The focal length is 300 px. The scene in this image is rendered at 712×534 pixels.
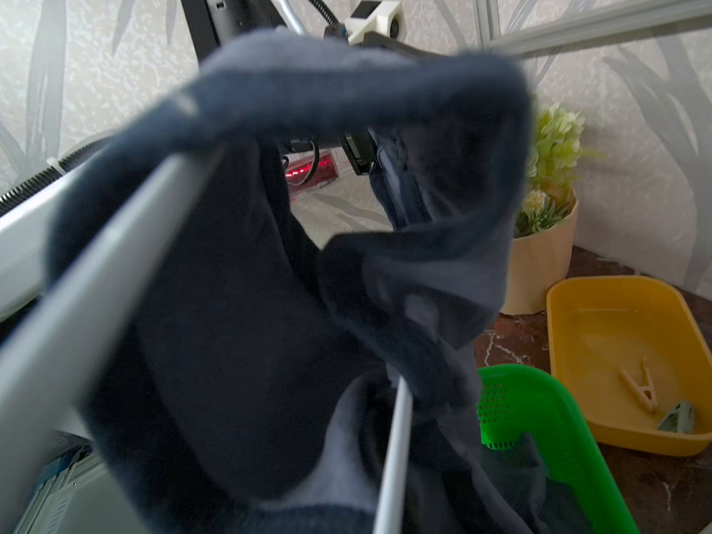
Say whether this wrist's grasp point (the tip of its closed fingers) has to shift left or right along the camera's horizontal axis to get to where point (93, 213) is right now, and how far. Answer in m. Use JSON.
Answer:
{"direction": "left", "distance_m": 0.056}

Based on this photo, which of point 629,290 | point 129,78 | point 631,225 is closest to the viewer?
point 629,290

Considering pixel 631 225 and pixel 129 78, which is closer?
pixel 129 78

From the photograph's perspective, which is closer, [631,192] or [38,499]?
[631,192]

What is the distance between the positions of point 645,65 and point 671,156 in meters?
0.131

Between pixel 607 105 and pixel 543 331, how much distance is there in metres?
0.368

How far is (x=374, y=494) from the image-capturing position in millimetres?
67

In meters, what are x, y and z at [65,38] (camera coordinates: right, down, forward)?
(-0.415, -0.306, 0.452)

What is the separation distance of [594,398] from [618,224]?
333 millimetres

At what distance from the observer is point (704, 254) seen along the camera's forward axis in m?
0.444

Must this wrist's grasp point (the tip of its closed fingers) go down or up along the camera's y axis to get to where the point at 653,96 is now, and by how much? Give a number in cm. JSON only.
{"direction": "up", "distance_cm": 28.4}

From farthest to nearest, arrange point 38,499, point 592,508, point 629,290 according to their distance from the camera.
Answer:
point 38,499 > point 629,290 > point 592,508

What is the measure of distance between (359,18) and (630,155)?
0.498 metres

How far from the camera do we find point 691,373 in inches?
14.14

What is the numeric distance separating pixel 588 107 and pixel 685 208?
8.50 inches

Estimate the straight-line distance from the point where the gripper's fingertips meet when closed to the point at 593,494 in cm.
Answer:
32.9

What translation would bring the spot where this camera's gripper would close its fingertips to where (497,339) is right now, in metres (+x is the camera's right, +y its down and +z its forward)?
(0.255, 0.074, 0.444)

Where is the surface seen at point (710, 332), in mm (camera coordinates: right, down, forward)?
(515, 89, 409)

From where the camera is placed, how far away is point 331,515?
6.3 cm

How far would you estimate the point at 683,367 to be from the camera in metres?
0.375

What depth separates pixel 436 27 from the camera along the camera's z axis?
1.941ft

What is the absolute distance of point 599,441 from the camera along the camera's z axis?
1.155ft

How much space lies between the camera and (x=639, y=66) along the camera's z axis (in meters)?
0.417

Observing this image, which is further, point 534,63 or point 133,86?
point 534,63

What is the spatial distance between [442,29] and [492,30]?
0.334 ft

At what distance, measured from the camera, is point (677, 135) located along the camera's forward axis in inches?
16.31

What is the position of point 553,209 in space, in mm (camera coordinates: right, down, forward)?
(317, -85, 465)
